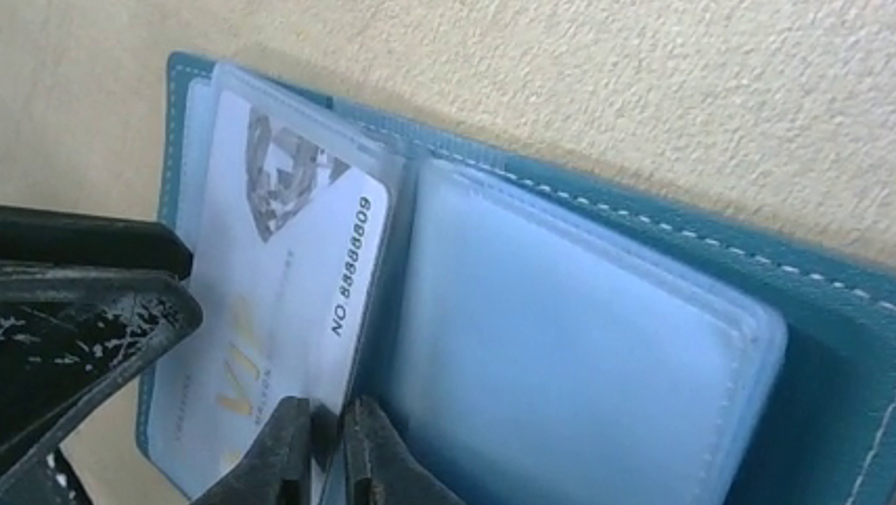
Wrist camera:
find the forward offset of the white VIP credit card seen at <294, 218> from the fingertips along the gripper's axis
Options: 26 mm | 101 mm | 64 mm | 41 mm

26 mm

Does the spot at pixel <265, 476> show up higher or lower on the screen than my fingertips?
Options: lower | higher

lower

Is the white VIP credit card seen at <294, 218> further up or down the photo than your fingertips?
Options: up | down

up

